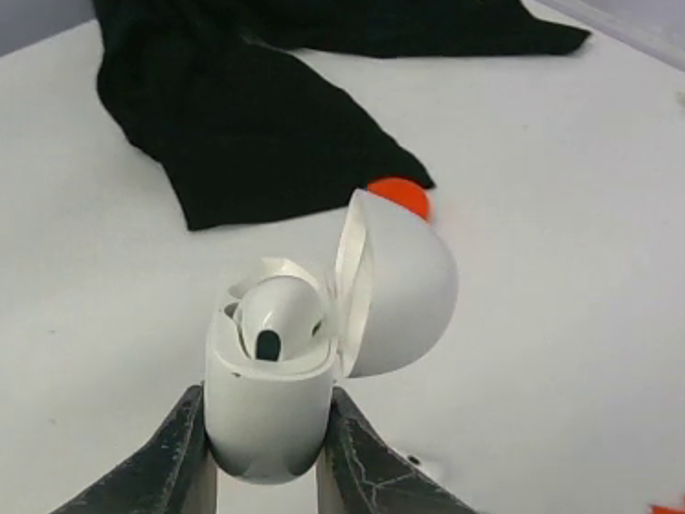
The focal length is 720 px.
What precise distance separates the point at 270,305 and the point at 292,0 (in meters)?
0.574

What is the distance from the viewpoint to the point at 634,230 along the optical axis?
492 millimetres

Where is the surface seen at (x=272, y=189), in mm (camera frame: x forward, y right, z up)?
(514, -50, 47)

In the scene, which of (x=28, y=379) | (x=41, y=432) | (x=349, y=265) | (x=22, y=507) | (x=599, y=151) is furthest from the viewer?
(x=599, y=151)

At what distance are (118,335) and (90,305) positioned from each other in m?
0.033

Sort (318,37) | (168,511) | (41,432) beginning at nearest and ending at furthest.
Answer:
(168,511) < (41,432) < (318,37)

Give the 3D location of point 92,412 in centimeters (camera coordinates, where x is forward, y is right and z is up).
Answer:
(39.9, -14.5, -9.0)

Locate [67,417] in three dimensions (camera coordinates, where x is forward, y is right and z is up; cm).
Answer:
(39.7, -16.0, -9.3)

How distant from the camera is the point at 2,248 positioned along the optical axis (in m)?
0.493

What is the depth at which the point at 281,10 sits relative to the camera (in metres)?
0.636

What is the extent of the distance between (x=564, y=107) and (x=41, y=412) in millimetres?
446

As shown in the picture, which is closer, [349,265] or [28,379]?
[349,265]

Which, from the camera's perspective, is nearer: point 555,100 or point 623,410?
point 623,410

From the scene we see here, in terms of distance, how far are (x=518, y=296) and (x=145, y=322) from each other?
0.768 ft

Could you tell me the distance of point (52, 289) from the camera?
465 millimetres

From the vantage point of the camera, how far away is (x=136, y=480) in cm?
9.0

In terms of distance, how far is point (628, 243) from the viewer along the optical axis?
48.4cm

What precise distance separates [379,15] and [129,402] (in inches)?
16.60

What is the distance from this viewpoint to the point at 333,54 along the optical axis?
648 millimetres

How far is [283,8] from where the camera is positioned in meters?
0.636

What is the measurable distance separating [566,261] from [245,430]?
0.401m

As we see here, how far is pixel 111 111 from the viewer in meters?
0.547

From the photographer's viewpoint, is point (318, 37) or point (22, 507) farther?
point (318, 37)
